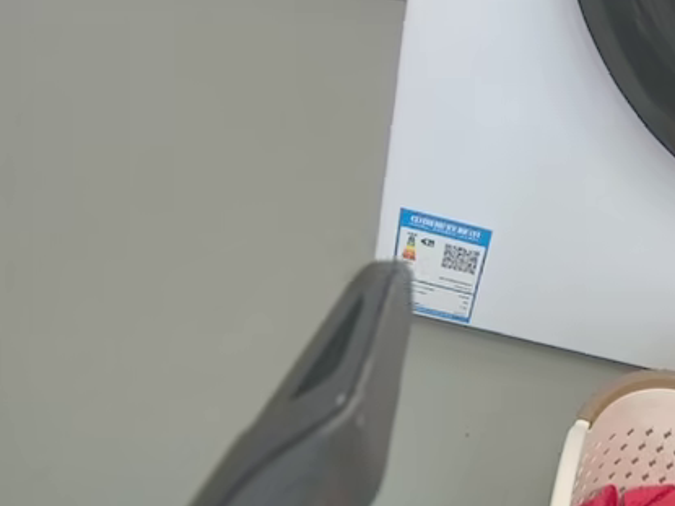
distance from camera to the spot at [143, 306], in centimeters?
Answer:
71.0 cm
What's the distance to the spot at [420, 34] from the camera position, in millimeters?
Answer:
478 mm
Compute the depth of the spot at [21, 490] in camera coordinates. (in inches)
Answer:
24.0 in
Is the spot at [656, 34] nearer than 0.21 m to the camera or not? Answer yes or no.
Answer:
no
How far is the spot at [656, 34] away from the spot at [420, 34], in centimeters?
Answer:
14.5 cm
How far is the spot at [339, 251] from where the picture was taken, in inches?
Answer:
29.5 in
